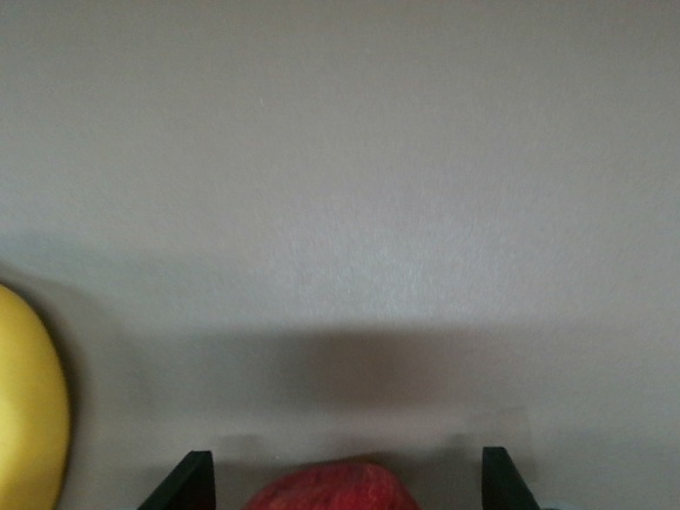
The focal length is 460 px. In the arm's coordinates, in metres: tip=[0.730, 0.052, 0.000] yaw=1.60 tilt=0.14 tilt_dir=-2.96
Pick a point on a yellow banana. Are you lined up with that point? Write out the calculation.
Yellow banana: at (29, 411)
Spot straight below the gripper: (350, 459)
Error right in the image ≈ -0.112 m
Error up in the image ≈ 0.020 m
Image right, in the arm's axes = (cos(yaw), sin(yaw)) = (cos(1.60), sin(1.60)) = (-0.029, 1.000)
Image up, in the arm's axes = (-sin(yaw), cos(yaw)) = (-1.000, -0.029)
Move = error right * image right + error up * image up = -0.112 * (-0.029, 1.000) + 0.020 * (-1.000, -0.029) = (-0.017, -0.113) m
New position = tip + move = (0.730, 0.052) + (-0.017, -0.113) = (0.713, -0.061) m
Distance to move = sqrt((-0.017)^2 + (-0.113)^2) = 0.114 m
Lined up (within 0.02 m)? 0.114 >= 0.02, so no
